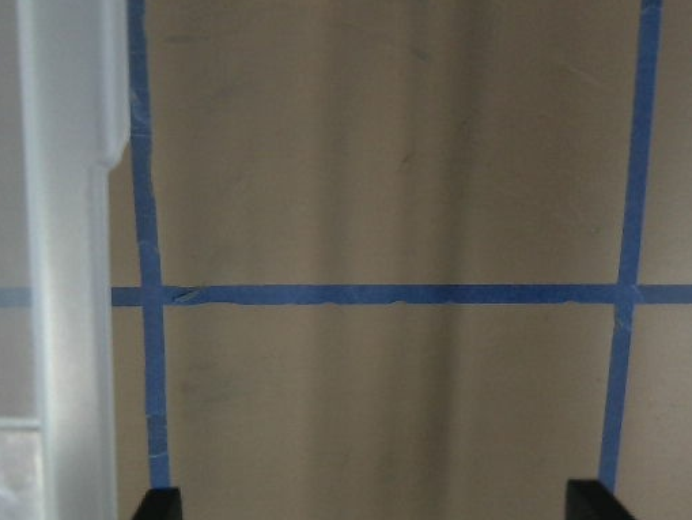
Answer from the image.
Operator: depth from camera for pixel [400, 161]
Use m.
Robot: It's about 0.306 meters away.
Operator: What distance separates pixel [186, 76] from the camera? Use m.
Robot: I'd estimate 0.290 meters.
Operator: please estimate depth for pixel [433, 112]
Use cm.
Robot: Close to 30.2 centimeters.
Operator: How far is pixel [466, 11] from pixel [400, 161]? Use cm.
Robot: I get 7.4 centimeters.
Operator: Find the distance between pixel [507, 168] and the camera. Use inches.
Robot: About 12.2 inches.
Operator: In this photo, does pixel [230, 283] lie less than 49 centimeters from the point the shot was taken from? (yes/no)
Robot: yes
